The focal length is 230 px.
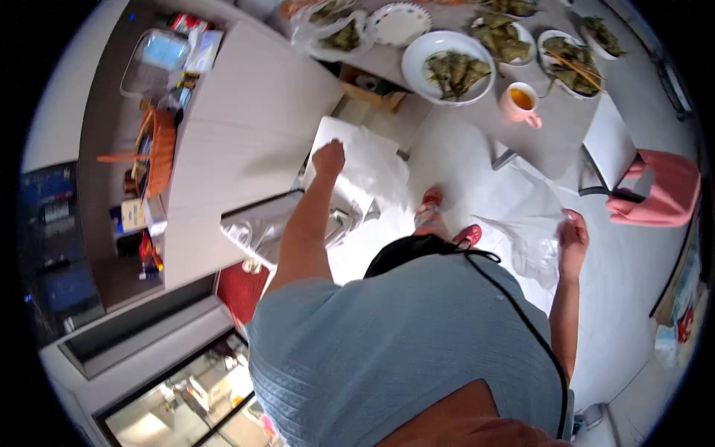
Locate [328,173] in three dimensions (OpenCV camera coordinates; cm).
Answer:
(-8.8, -13.1, 51.8)

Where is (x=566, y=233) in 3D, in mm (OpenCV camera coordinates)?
(379, 6, 316)

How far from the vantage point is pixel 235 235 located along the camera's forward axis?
2.026 ft

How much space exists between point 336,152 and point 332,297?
42.5 centimetres

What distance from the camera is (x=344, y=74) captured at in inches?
40.79

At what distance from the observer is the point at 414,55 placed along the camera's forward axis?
50.7 centimetres

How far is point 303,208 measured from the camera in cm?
45.5

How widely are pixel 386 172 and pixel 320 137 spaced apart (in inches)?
17.38

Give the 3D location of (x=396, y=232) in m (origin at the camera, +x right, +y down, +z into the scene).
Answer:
(0.171, 0.012, 1.336)

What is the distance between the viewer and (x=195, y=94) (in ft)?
1.699

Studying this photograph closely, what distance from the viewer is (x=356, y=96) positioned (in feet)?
3.768

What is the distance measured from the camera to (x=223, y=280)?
90.99 inches

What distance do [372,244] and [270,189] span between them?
66.1cm

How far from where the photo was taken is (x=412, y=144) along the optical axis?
125.7 cm

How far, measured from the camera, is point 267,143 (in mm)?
1043

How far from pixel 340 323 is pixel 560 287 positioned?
41.3cm
